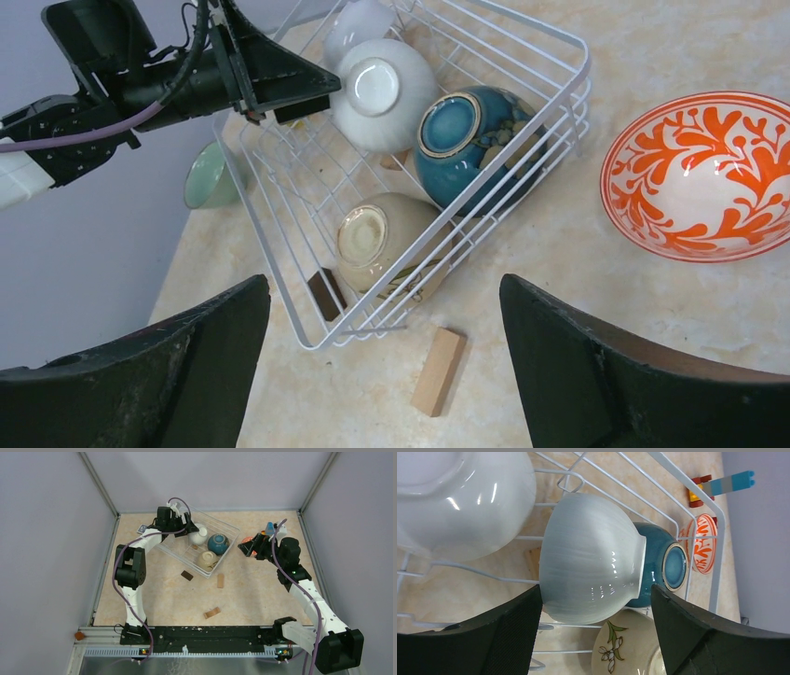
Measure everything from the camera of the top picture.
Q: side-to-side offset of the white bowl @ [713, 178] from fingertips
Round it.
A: right 23 cm
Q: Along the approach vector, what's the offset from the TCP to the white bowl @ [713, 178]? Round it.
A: 13 cm
